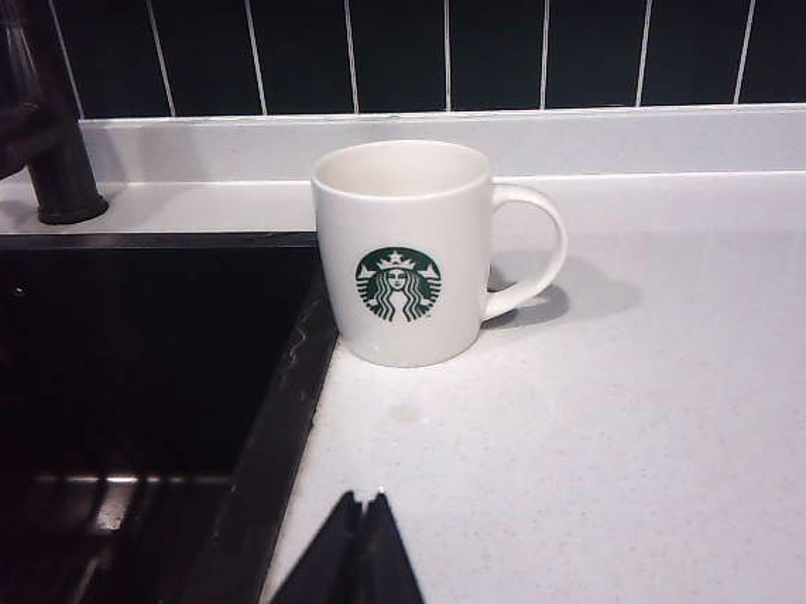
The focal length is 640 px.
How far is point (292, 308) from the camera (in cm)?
44.6
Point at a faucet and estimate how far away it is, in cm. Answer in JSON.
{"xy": [35, 136], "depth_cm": 44.9}
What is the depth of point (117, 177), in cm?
56.1
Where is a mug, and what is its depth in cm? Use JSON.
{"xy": [403, 208], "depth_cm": 27.1}
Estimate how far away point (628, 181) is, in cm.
53.2
